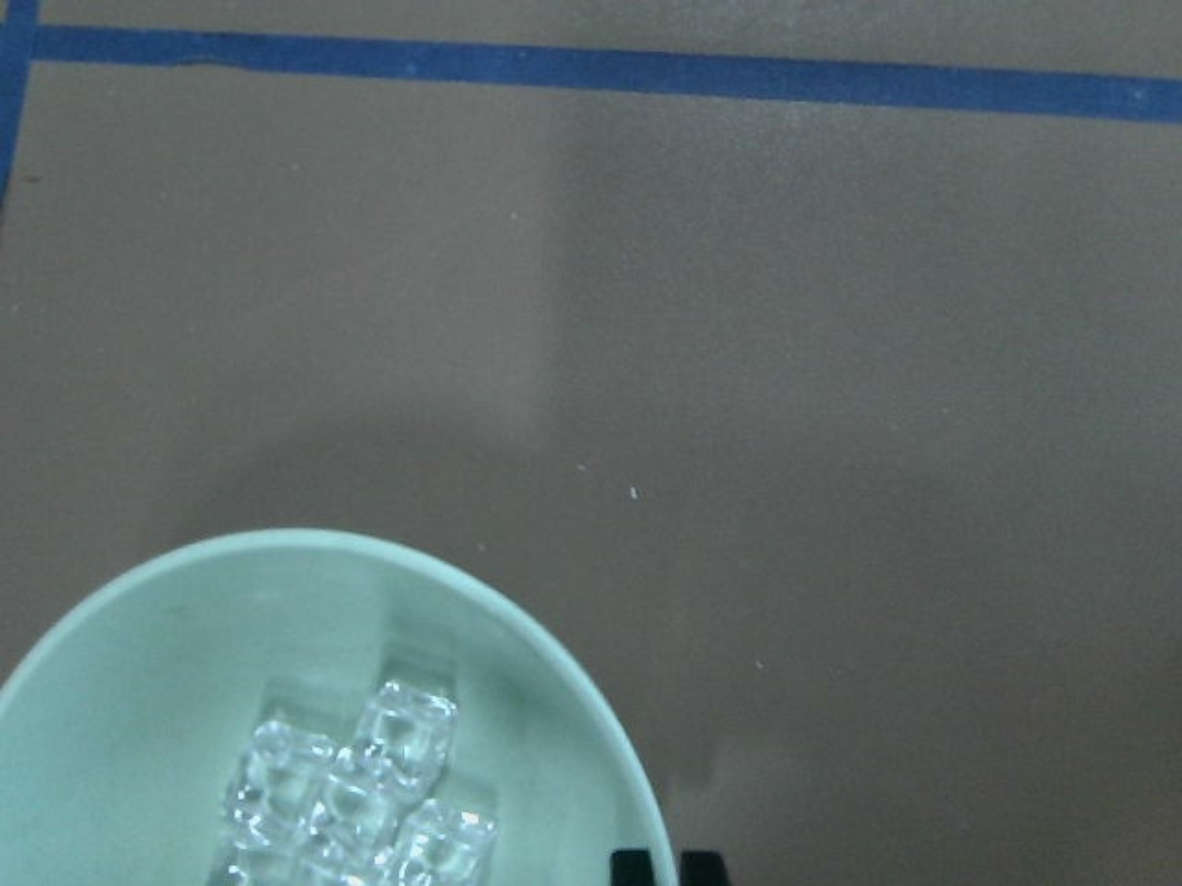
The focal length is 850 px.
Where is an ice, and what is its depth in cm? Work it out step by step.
Pixel: (409, 724)
Endpoints: (362, 714), (446, 756)
Size in the image = √((446 - 362)² + (756 - 714)²) = 94 px
Physical size ≈ 2.1 cm
Depth = focal length × physical size / size in the image = 850 × 2.1 / 94 = 19.0 cm
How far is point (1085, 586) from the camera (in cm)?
18.5
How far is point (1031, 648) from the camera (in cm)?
18.5
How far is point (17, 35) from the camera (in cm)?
22.8
